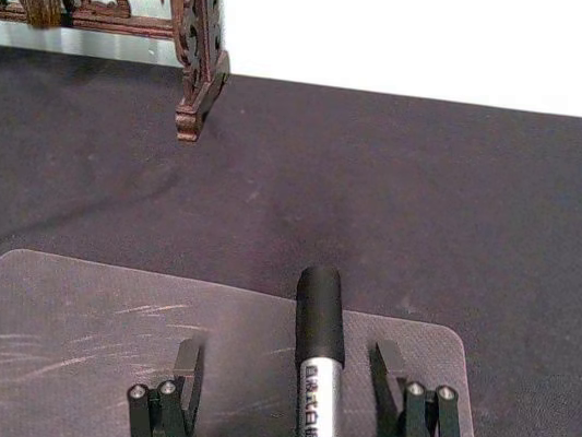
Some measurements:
### farther from camera: the spot at pixel (570, 65) or the spot at pixel (285, 229)?
The spot at pixel (570, 65), by depth.

### How far is the spot at pixel (229, 79) from where the picture was taken?
Maybe 356 millimetres.

### I want to know how far the spot at pixel (345, 60) is from the camera.
Approximately 341 millimetres.

